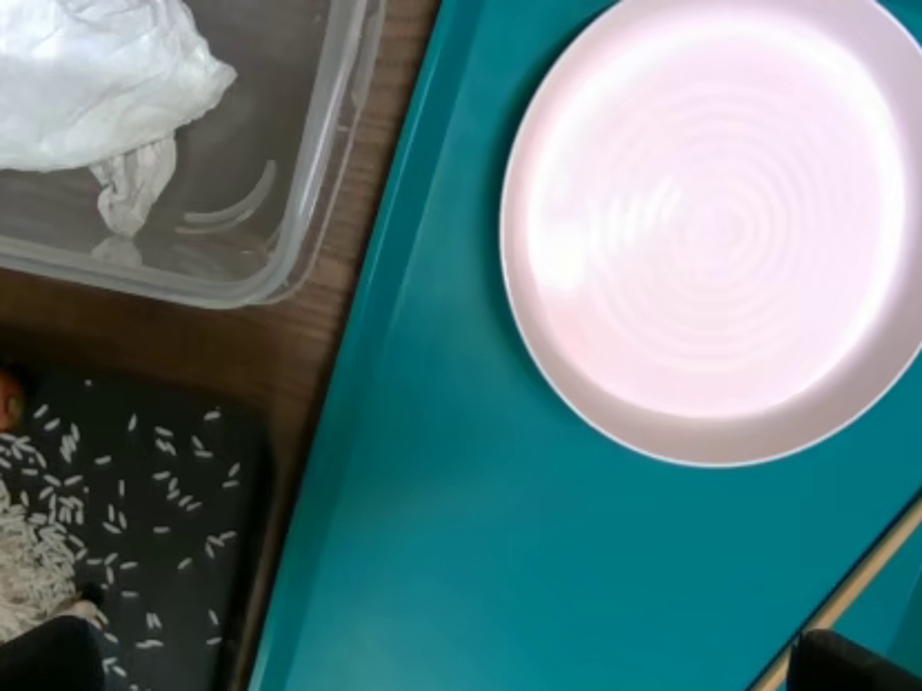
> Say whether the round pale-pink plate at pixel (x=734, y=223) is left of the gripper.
no
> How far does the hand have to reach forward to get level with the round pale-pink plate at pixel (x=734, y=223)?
8.7 in
